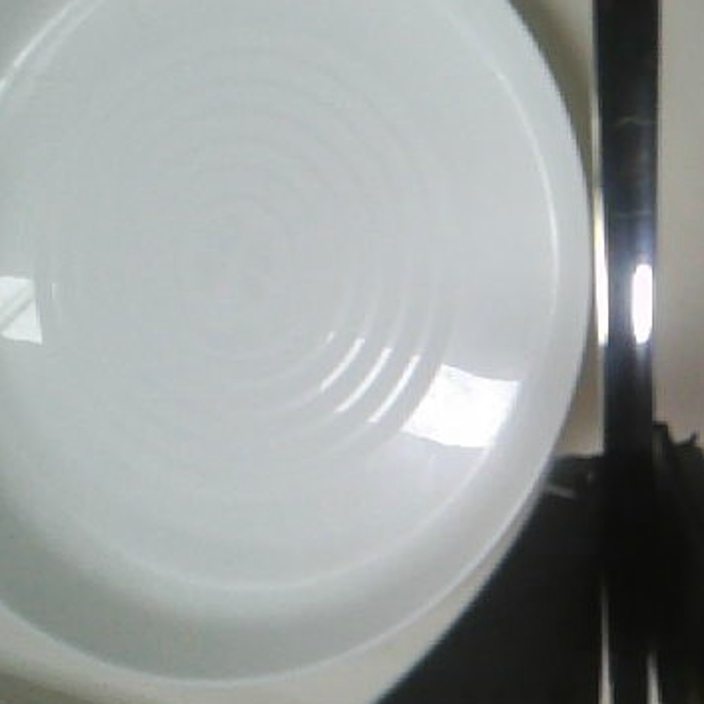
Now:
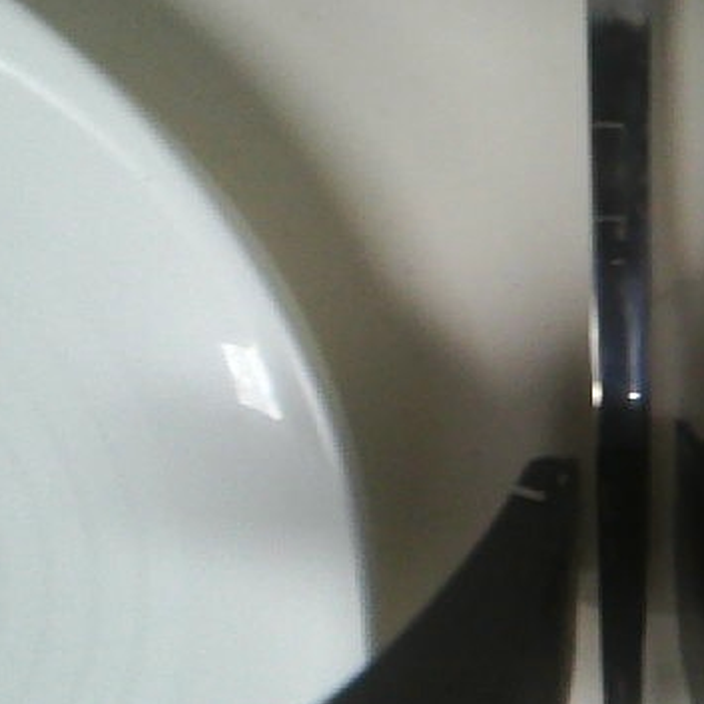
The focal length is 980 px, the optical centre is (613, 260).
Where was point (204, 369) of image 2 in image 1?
[502, 181]
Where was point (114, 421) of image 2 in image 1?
[440, 208]
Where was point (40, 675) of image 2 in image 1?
[358, 356]
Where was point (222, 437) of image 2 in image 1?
[502, 223]
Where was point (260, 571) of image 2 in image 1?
[508, 304]
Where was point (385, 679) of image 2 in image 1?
on the gripper
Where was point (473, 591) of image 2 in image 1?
on the gripper
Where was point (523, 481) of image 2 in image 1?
on the gripper
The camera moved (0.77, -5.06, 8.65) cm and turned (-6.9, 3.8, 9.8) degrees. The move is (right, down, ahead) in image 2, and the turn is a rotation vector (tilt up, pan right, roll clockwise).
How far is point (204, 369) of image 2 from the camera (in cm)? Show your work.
In image 1: (502, 181)
Lens distortion: small
Corrected for the turn = (502, 181) rotated by (6.9, -3.8, -9.8) degrees = (411, 86)
Shift in y = 86 − 369 = -283 px
Pixels from centre = 86 − 260 = -174 px
Depth = (focal length × move down − pixels from centre × move ahead) / shift = (980 × (-5.06) − (-174) × 8.65) / (-283) = (-4958.8 − (-1505.1)) / (-283) = -3453.7 / (-283) = 12.2 cm
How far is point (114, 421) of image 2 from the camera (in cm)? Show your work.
In image 1: (440, 208)
Lens distortion: small
Corrected for the turn = (440, 208) rotated by (6.9, -3.8, -9.8) degrees = (353, 124)
Shift in y = 124 − 421 = -297 px
Pixels from centre = 124 − 260 = -136 px
Depth = (focal length × move down − pixels from centre × move ahead) / shift = (980 × (-5.06) − (-136) × 8.65) / (-297) = (-4958.8 − (-1176.4)) / (-297) = -3782.4 / (-297) = 12.7 cm
